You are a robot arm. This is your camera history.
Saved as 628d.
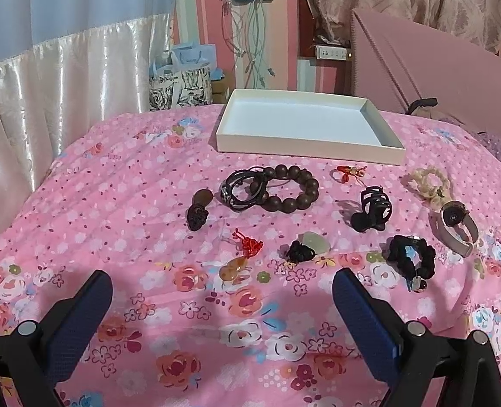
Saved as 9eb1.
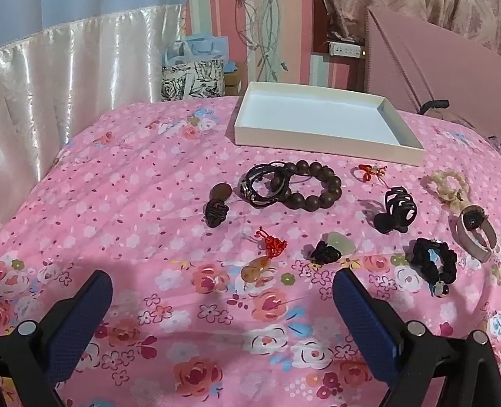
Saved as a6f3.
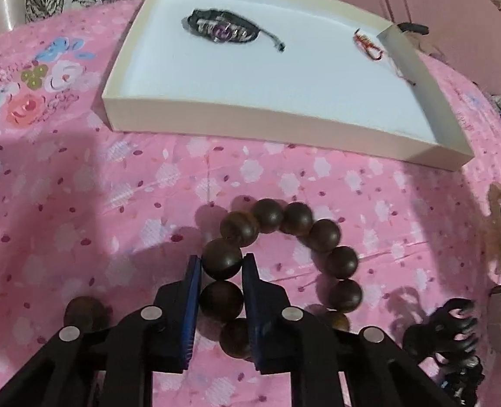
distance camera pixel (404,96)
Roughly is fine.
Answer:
0.26 m
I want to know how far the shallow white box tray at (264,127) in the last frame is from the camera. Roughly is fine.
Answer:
0.17 m
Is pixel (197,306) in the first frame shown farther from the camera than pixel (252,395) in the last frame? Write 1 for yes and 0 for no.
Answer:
1
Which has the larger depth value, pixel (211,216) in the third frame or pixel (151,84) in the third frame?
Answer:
pixel (151,84) in the third frame
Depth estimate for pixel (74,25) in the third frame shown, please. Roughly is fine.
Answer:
0.19 m
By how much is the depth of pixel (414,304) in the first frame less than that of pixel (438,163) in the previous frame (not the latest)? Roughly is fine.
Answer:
0.18 m
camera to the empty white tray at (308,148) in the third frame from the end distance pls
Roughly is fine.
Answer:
0.42 m
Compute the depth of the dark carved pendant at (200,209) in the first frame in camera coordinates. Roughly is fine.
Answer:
0.32 m
